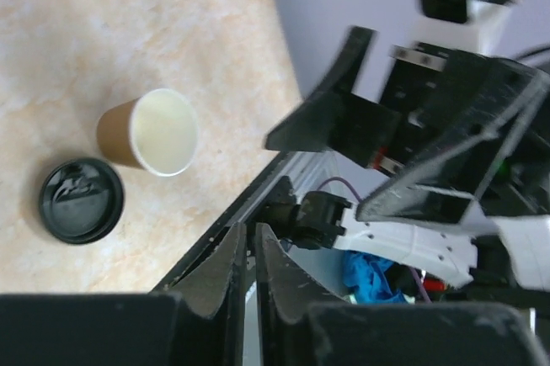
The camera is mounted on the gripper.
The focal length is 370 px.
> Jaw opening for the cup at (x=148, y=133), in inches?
That'd be about 4.0 inches.
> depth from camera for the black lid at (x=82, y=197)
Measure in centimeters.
38.6 centimeters or so.
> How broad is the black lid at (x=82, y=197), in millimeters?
89 millimeters or so.
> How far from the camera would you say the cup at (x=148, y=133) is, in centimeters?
It's about 42.3 centimeters away.
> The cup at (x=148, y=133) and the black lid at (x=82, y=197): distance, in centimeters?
I'd say 10.2 centimeters.
